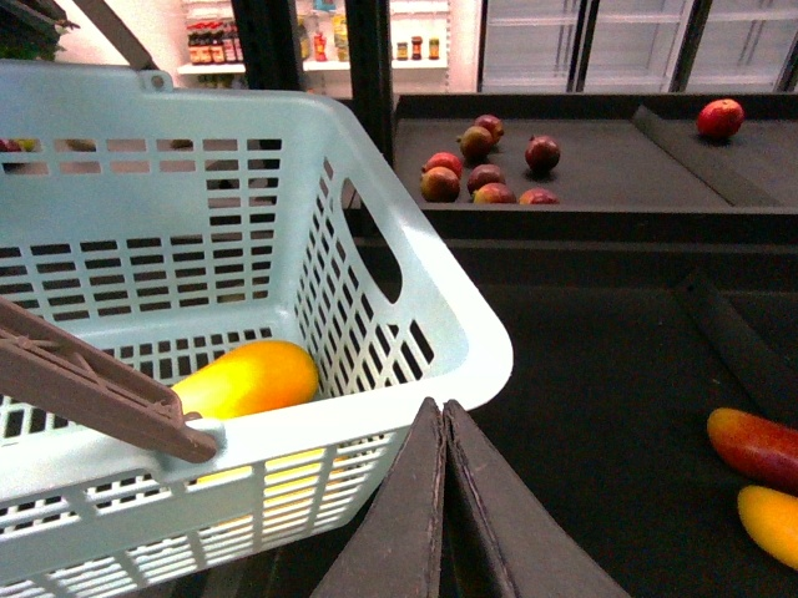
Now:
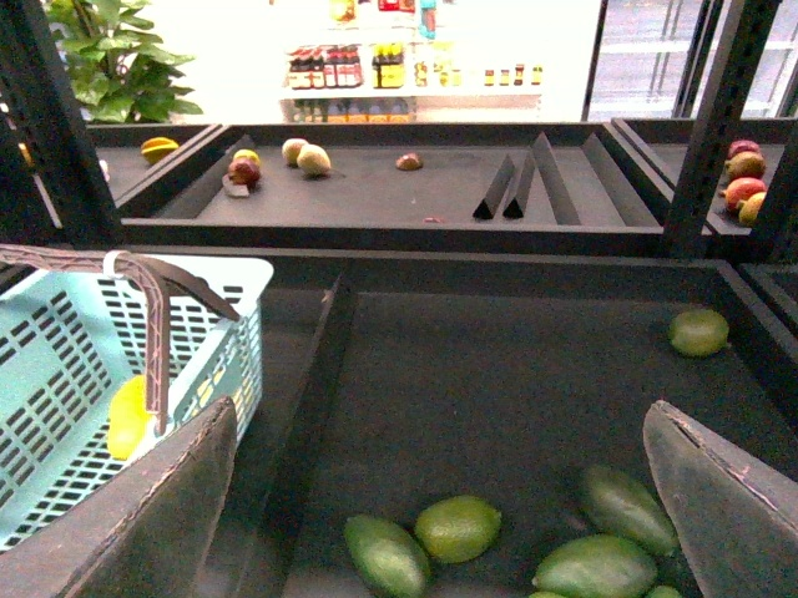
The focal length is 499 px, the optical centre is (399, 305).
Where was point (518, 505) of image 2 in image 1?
hidden
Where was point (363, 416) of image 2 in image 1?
hidden
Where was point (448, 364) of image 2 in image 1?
hidden
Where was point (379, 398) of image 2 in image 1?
hidden
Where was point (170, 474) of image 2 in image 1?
on the gripper
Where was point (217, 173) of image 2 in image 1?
hidden
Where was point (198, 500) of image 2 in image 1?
on the gripper
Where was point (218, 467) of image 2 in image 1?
on the gripper
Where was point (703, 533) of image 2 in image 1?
on the gripper
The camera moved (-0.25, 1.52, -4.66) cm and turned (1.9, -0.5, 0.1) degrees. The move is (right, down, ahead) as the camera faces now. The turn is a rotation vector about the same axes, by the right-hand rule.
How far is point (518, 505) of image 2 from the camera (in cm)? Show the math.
Same point in image 1: hidden, so can't triangulate
Depth: about 53.1 cm
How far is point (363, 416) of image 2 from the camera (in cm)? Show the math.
Same point in image 1: hidden, so can't triangulate
Depth: about 65.1 cm
